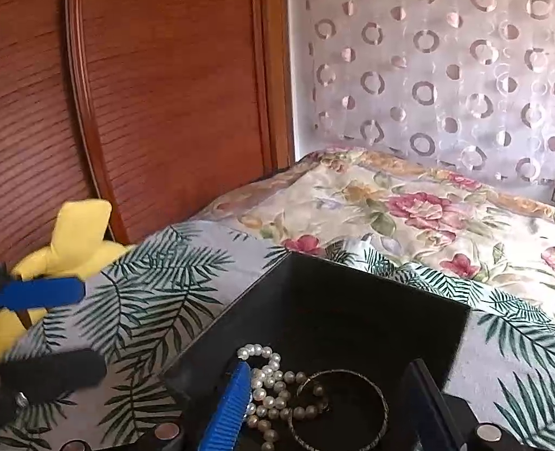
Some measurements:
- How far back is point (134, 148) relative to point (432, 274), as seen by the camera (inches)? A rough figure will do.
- Looks like 10 inches.
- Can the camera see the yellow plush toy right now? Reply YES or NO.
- YES.
